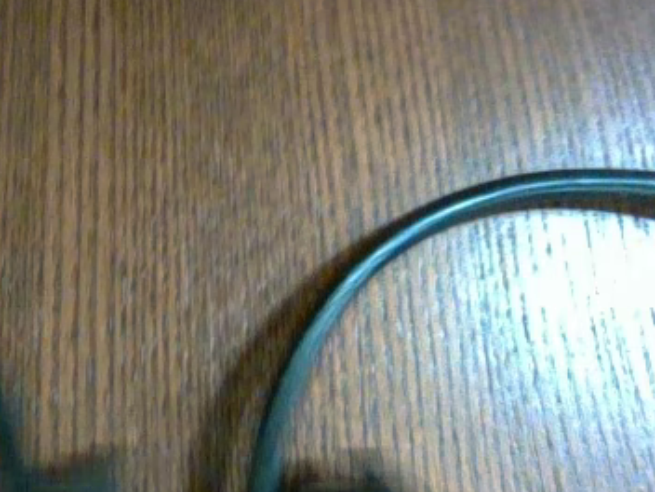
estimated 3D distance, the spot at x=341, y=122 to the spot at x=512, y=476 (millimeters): 70
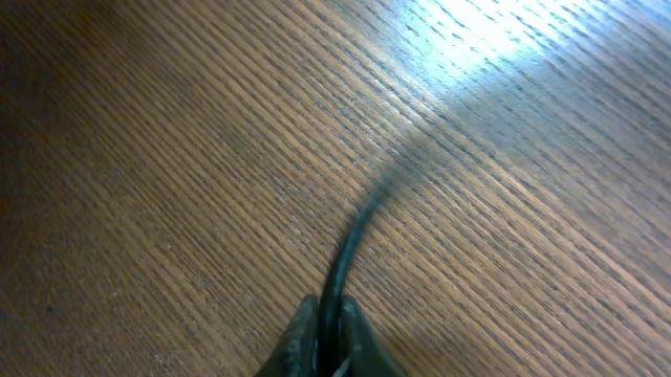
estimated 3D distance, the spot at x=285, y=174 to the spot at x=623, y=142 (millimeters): 90
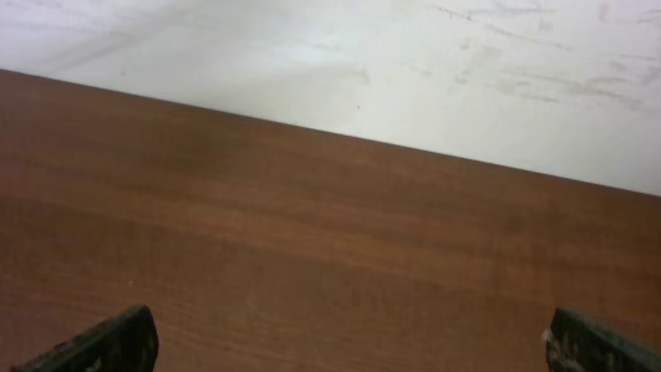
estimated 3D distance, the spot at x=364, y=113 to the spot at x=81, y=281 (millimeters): 314
